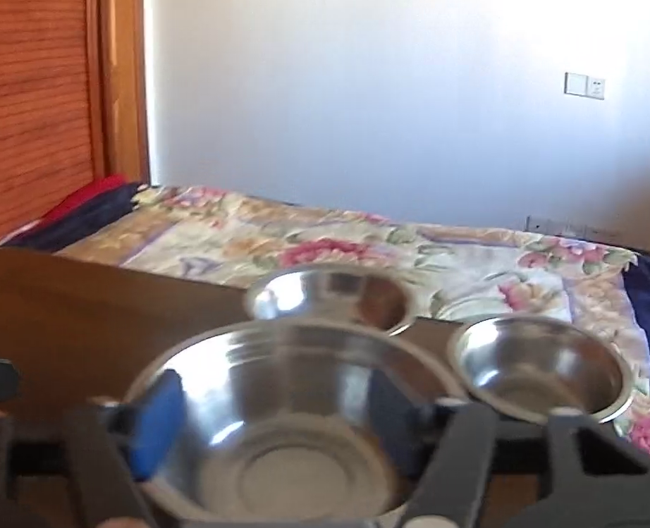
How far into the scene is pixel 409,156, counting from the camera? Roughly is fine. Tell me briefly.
The range from the camera to pixel 409,156 is 2.1 metres.

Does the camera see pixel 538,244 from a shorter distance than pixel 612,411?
no

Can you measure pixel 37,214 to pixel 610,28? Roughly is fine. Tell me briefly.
distance from pixel 37,214 to pixel 610,28 is roughly 2.1 metres

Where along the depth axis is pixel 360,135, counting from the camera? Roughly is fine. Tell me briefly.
Pixel 360,135 is at a depth of 2.2 metres.

